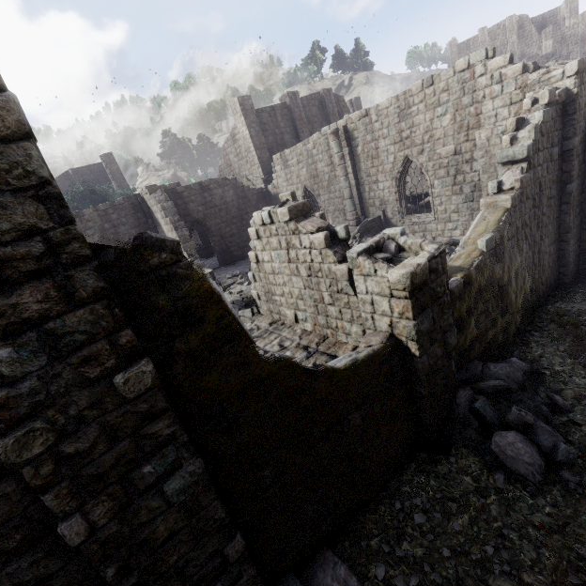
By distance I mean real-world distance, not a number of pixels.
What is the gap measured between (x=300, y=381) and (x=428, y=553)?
3747 millimetres

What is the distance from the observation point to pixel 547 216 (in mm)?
10236

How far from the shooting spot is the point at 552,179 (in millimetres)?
10062

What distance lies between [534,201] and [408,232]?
7057 mm

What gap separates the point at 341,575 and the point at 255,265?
8.39 metres

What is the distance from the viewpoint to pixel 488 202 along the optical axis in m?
8.94

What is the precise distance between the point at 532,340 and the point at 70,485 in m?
11.6

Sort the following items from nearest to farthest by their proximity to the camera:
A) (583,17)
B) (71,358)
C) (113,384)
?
1. (71,358)
2. (113,384)
3. (583,17)

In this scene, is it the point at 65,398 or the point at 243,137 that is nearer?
the point at 65,398

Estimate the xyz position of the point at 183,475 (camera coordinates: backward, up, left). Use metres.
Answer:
(-3.52, -2.13, 1.28)

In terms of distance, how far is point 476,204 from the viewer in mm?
13189

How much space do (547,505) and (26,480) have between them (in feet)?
25.1

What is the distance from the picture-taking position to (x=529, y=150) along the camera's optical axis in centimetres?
867

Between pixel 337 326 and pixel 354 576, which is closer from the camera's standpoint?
pixel 354 576

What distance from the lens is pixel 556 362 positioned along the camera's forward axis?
27.1 ft

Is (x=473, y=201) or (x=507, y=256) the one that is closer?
(x=507, y=256)

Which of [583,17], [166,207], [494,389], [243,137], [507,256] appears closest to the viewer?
[494,389]

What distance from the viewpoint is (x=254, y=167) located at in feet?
84.1

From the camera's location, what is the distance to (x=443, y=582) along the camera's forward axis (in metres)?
4.73

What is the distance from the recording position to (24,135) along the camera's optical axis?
2488 mm

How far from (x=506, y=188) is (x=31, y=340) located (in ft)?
37.2

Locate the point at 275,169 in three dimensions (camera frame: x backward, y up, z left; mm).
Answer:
(-23416, 9649, 1354)

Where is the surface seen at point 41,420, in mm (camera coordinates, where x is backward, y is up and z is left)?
(-2717, -1144, 2264)
